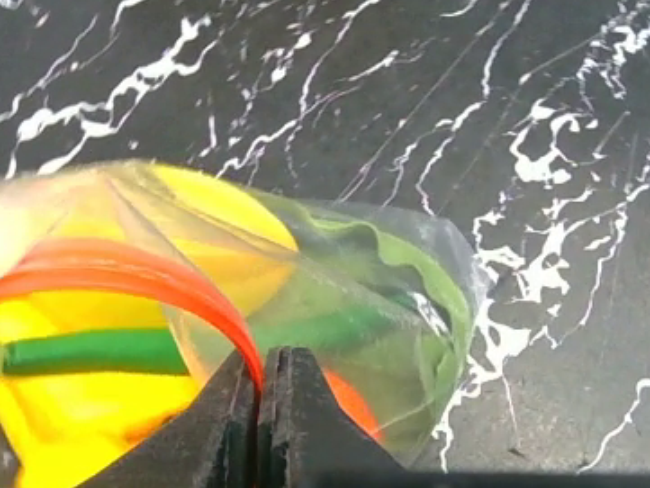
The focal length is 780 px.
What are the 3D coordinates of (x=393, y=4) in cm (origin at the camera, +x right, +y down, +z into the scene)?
(3.5, -12.2, 40.5)

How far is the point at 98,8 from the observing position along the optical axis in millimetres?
427

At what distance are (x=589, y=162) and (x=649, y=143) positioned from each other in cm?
2.9

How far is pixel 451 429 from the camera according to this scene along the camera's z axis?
1.100 feet

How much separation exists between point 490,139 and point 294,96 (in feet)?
0.325

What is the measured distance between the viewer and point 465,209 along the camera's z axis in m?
0.366

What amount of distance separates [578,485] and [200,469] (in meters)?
0.058

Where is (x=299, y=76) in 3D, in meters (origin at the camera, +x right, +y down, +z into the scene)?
(-0.013, -0.084, 0.399)

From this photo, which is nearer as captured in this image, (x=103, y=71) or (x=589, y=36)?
(x=589, y=36)

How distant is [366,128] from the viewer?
0.385 metres

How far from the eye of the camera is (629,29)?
15.16 inches

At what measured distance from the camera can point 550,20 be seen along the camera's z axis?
0.392 metres

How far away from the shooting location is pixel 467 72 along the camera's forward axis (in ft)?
1.273

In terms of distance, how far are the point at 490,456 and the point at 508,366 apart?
0.130ft

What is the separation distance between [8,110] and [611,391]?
0.330 metres

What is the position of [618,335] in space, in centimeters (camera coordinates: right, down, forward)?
(12.7, 4.0, 34.0)

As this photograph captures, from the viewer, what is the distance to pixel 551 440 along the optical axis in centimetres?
33.0

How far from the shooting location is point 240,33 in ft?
1.347

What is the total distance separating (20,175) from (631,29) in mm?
313

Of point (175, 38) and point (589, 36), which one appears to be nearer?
point (589, 36)
